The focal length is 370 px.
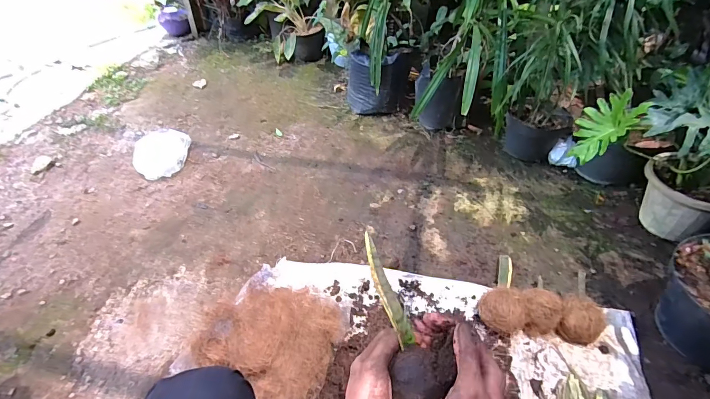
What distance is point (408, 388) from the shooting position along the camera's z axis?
33.4 centimetres

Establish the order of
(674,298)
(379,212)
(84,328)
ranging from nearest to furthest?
1. (674,298)
2. (84,328)
3. (379,212)

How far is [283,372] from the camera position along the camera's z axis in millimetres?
781

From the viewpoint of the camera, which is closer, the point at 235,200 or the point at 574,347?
the point at 574,347

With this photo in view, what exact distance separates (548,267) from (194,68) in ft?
6.095

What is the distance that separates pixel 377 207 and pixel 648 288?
30.25 inches

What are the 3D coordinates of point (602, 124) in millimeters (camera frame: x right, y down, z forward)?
(616, -186, 901)

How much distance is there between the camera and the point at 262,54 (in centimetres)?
206.0

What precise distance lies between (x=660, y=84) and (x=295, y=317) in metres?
1.352

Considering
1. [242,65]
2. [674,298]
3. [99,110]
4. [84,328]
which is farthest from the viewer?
[242,65]

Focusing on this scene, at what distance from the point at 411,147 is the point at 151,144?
0.997m

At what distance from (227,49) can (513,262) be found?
1.847 metres

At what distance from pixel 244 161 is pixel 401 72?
73.5cm

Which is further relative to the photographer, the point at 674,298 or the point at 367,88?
the point at 367,88

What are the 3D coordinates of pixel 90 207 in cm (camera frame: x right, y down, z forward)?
(-85.8, 2.6, 123.2)

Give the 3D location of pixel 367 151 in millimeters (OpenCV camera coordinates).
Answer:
(51, -187, 1426)

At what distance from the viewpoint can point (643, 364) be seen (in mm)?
815

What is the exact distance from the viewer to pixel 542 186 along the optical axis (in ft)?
4.117

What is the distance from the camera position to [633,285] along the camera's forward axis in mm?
958

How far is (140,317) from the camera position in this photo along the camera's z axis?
97.1cm

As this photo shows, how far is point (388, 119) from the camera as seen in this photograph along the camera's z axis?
1568 mm

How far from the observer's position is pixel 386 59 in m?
1.450

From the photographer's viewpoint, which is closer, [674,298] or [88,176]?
[674,298]
